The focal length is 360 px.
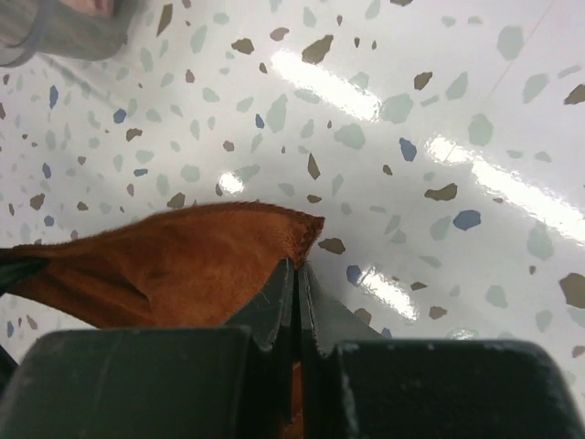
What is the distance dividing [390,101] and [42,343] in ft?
0.756

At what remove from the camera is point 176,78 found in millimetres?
289

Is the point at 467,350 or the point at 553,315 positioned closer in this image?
the point at 467,350

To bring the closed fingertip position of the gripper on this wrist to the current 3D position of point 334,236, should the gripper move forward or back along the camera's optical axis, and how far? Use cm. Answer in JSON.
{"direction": "forward", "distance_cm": 10.4}

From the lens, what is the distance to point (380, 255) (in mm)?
243

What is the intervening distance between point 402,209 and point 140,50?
0.825 ft

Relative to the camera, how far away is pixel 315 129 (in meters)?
0.250

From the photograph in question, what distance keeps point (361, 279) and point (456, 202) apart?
8.0cm

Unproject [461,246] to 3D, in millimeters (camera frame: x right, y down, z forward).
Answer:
(101, 13, 223)

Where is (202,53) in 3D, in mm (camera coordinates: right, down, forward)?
(-76, -133, 277)

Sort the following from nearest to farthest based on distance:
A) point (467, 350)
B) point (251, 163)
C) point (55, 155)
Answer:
point (467, 350)
point (251, 163)
point (55, 155)

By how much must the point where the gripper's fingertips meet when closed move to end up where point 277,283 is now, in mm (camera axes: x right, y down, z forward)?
(-6, 0, -36)

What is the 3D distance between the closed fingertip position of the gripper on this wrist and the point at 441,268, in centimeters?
12.2

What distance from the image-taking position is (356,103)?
23.8cm

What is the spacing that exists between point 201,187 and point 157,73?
4.04 inches

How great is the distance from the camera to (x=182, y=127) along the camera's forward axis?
11.48 inches

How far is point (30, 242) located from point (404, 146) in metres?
0.394

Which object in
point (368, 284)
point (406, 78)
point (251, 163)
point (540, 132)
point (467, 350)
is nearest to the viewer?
point (467, 350)

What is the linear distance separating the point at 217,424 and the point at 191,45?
30.6cm

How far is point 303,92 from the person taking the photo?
0.821 feet

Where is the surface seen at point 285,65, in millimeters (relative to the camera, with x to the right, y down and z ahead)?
(-10, -113, 253)

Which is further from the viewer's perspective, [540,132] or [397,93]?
[397,93]

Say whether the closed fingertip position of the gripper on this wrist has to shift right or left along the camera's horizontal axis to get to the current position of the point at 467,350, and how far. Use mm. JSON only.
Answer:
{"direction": "right", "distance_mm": 17}

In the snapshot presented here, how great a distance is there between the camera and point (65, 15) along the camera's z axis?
0.249 meters

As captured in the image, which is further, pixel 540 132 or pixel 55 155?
pixel 55 155

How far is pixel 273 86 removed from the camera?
0.847ft

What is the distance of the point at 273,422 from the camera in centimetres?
6.6
